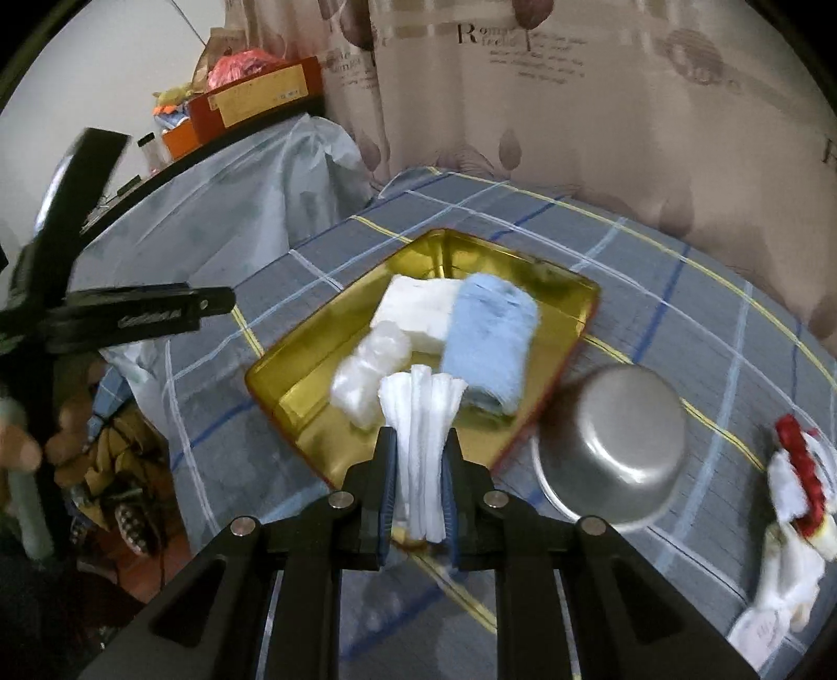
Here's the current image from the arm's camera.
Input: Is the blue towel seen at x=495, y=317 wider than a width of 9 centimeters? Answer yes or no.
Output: No
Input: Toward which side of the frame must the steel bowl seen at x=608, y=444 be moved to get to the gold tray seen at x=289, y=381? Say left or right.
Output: Left
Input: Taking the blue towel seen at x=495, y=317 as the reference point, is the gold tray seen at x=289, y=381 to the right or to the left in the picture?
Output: Left
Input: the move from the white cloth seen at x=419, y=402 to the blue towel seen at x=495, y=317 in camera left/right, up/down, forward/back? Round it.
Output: 6 centimeters right, then 5 centimeters up, then 12 centimeters forward
